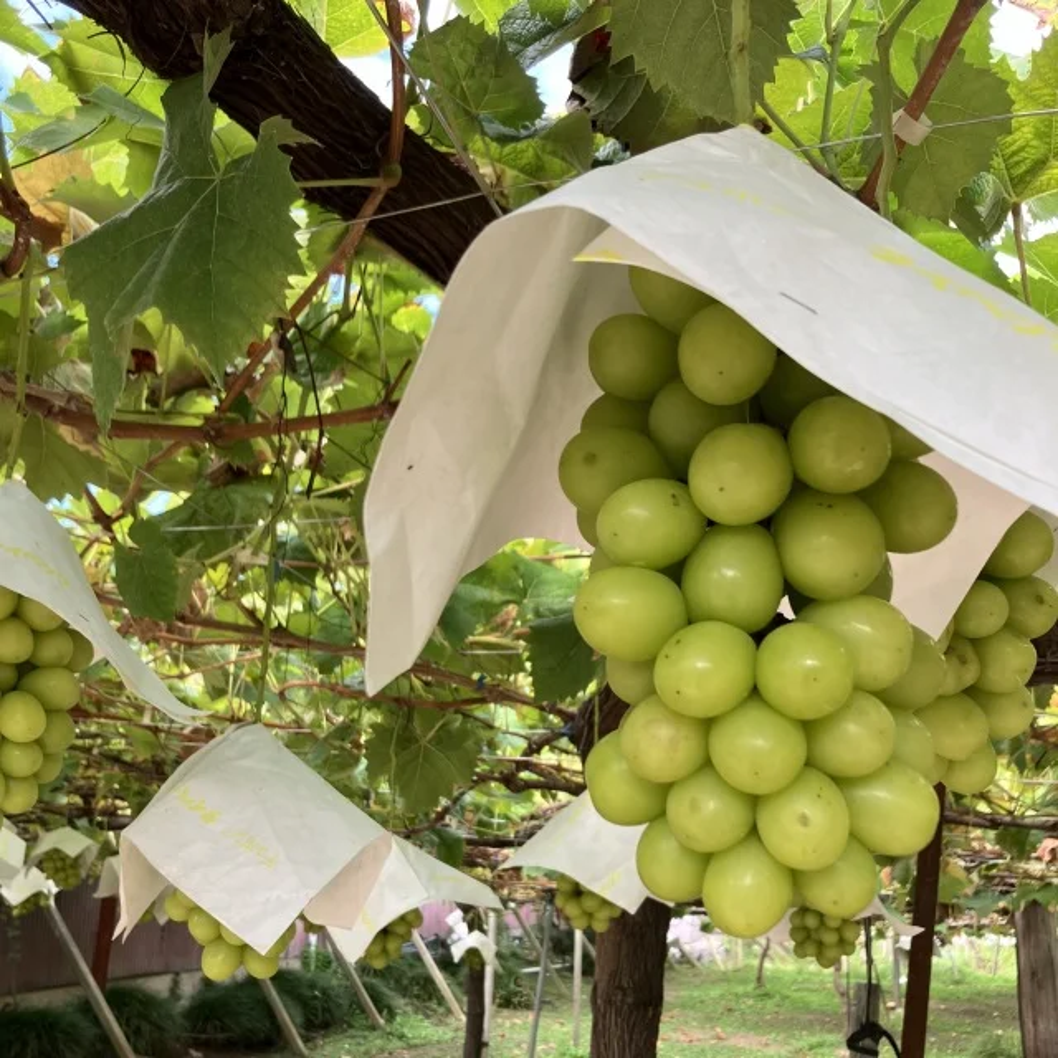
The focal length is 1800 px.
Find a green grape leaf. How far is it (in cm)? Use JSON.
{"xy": [192, 245], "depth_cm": 72.6}
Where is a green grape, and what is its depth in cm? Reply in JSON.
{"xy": [723, 356], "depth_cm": 52.8}
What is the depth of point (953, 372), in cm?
47.2
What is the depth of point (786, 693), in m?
0.510
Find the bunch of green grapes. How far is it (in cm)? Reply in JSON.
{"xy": [713, 630], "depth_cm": 51.7}
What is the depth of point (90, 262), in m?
0.718
